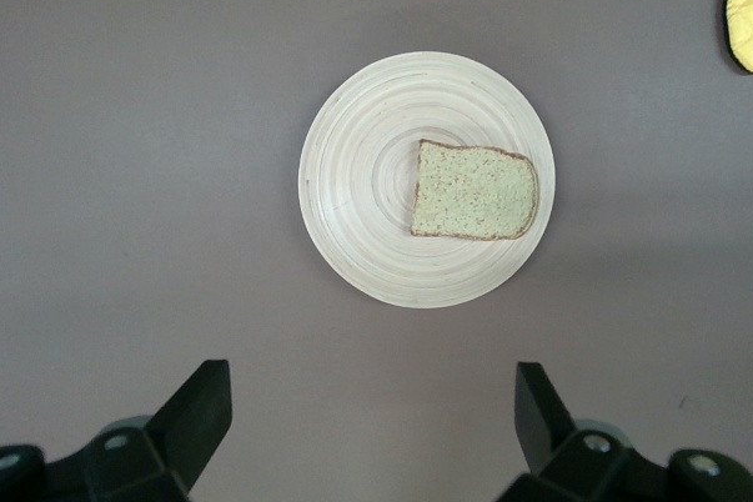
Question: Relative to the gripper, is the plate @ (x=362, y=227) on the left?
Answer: Yes.

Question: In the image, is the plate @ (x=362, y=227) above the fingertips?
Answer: Yes.

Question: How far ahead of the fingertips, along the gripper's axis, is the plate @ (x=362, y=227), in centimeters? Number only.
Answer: 43.8

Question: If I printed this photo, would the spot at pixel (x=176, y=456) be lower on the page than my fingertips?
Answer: Yes.

